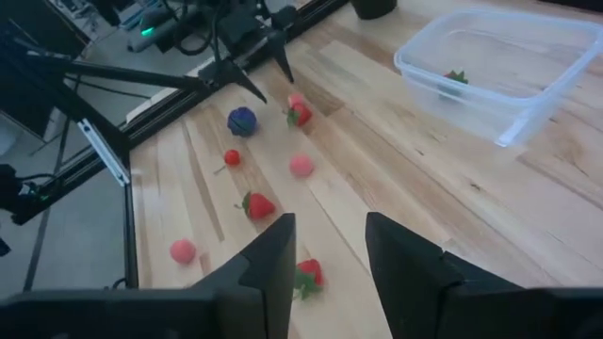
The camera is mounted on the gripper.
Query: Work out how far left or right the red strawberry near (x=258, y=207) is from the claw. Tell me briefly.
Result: From here, 6.9 centimeters to the left.
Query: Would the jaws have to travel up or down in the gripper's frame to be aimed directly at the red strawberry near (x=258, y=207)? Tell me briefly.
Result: It's down.
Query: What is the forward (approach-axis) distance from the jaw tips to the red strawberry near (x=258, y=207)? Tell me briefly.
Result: The red strawberry near (x=258, y=207) is 26.3 centimeters ahead.
